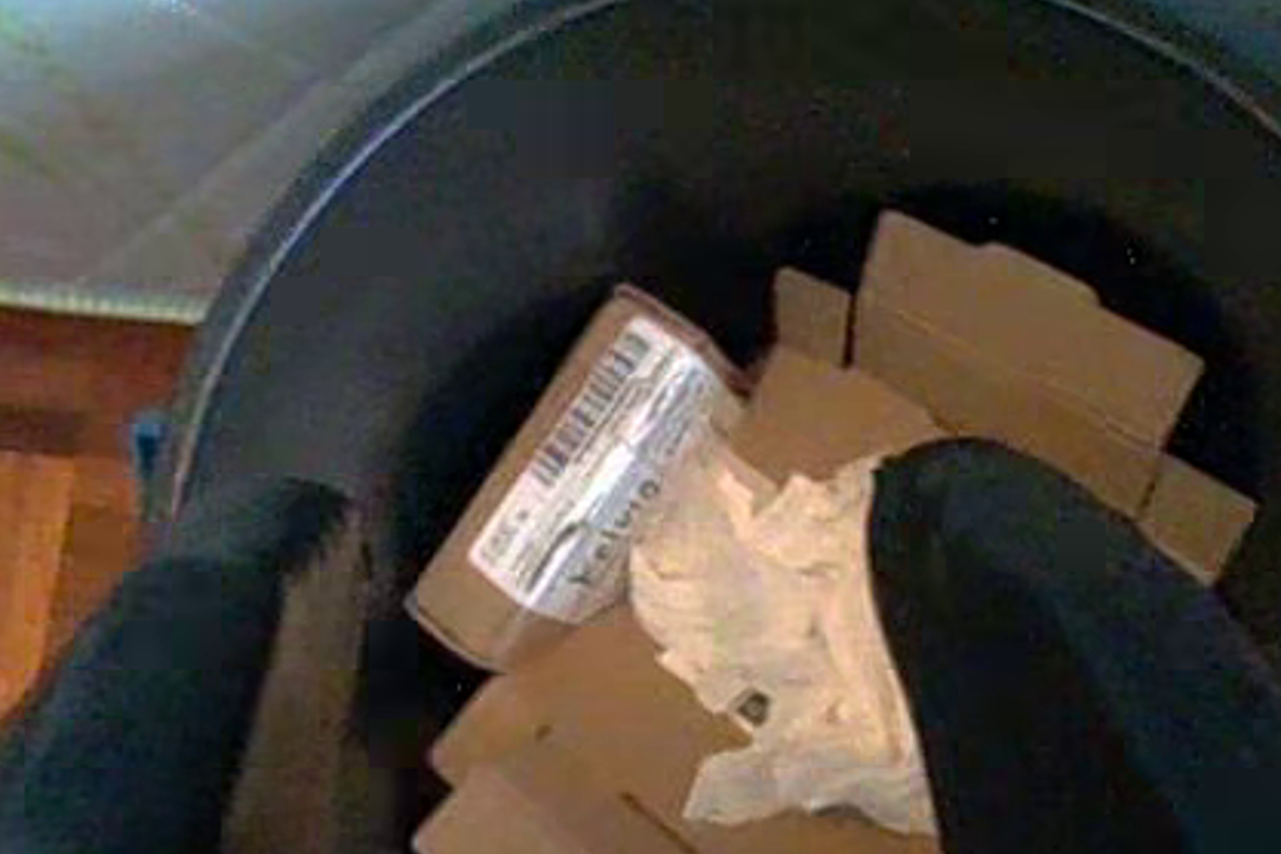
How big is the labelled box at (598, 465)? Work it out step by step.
True size ~ 12.4 cm
Edges: (468, 658), (692, 328)
Size in the image = sqrt((692 - 468)**2 + (658 - 328)**2) = 399 px
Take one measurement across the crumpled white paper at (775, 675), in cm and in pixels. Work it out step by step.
True size ~ 10.7 cm
Edges: (744, 465), (796, 812)
Size in the image = sqrt((796 - 744)**2 + (812 - 465)**2) = 351 px
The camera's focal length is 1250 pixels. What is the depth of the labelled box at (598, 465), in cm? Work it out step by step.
Depth = focal length * true size / size in the image = 1250 * 12.4 / 399 = 38.8 cm
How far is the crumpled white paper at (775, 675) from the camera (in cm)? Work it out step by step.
Depth = focal length * true size / size in the image = 1250 * 10.7 / 351 = 38.1 cm
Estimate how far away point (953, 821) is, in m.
0.090
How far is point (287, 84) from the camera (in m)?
0.371
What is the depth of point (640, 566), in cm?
39.5
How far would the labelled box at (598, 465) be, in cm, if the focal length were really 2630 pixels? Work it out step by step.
Depth = focal length * true size / size in the image = 2630 * 12.4 / 399 = 81.7 cm
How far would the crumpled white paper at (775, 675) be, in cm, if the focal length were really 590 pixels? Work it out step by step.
Depth = focal length * true size / size in the image = 590 * 10.7 / 351 = 18.0 cm
